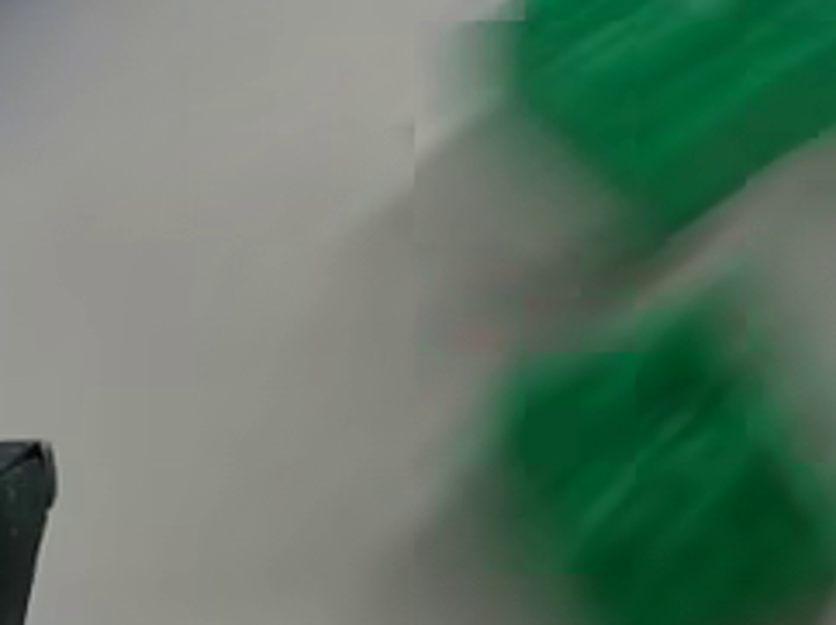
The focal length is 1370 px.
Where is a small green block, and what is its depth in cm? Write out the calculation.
Position in the image: (671, 492)
Endpoints: (544, 561), (781, 412)
Span in the image = √((781 − 544)² + (561 − 412)²) = 280 px
Real span ≈ 3.1 cm
Distance from the camera = focal length × real span ÷ span in the image = 1370 × 3.1 ÷ 280 = 15.2 cm
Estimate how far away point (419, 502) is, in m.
0.159
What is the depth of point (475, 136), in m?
0.186
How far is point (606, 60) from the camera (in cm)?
17.5
